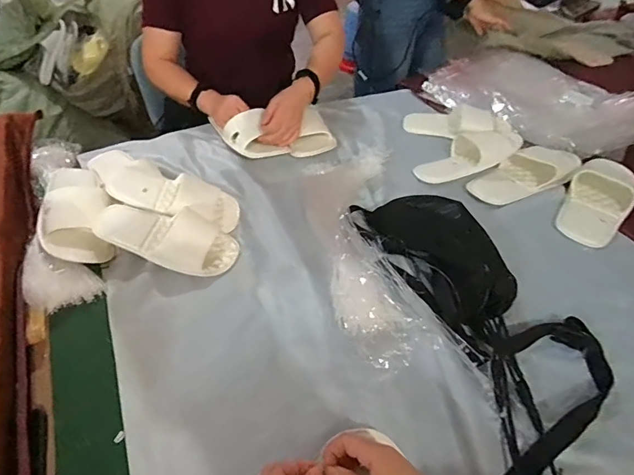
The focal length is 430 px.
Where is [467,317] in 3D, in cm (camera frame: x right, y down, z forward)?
(21.7, 11.7, 65.5)

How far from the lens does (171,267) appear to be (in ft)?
2.18

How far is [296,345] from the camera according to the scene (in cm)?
60.0

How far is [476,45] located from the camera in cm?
133.5

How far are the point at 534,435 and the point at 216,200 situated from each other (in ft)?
1.92

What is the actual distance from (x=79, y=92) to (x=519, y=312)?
1.99m

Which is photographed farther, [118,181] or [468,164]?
[468,164]

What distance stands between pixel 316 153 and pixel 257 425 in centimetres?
60.0

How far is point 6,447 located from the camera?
1.350 ft

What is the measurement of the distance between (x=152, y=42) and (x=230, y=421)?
0.91 metres

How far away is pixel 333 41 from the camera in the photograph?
1.10 m

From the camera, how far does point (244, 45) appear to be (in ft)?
3.67

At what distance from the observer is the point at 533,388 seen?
576mm

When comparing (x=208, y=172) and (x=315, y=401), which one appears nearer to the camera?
(x=315, y=401)

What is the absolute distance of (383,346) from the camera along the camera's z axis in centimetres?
59.3

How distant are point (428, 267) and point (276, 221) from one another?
270 millimetres

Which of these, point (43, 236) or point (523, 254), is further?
point (523, 254)

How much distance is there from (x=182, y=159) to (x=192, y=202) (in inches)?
7.29

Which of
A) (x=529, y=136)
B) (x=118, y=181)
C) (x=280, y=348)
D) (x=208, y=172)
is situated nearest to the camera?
(x=280, y=348)

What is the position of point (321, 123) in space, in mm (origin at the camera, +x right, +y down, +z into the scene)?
(9, -256, 979)

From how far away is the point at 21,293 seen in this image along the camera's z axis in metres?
0.60

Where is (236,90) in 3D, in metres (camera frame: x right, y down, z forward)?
(-0.225, -0.409, 1.191)

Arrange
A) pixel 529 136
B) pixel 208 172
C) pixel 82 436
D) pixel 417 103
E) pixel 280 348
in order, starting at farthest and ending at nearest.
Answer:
pixel 417 103
pixel 529 136
pixel 208 172
pixel 280 348
pixel 82 436
